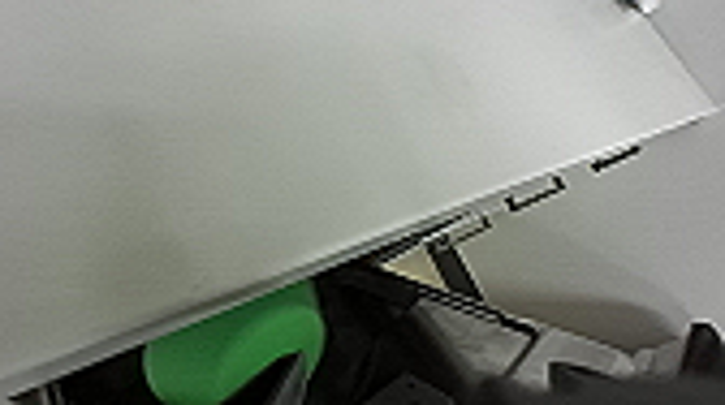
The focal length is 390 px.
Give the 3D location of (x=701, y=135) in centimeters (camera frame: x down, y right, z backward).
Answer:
(-12.0, 60.1, -69.4)

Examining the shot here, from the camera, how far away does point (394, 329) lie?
0.608 m

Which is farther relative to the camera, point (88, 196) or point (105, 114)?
point (105, 114)

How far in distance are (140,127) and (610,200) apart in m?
0.896

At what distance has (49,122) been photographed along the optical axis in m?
0.159

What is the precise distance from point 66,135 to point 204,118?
0.055 metres

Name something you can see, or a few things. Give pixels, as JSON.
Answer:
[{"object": "green bowl", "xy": [230, 346]}]

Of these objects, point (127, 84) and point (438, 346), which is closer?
point (127, 84)

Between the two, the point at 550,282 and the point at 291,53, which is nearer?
the point at 291,53

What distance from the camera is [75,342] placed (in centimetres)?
11.3

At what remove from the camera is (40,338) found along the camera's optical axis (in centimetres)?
12.0

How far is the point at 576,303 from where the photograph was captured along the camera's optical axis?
37.65 inches

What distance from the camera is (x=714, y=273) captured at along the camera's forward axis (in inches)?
28.62

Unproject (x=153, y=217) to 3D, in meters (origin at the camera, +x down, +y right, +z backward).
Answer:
(0.005, -0.072, -0.135)

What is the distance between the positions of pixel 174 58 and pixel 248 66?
3.8 centimetres

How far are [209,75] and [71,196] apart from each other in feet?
0.321

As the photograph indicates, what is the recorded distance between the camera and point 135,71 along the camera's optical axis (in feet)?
0.621

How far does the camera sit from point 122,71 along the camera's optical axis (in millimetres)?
186
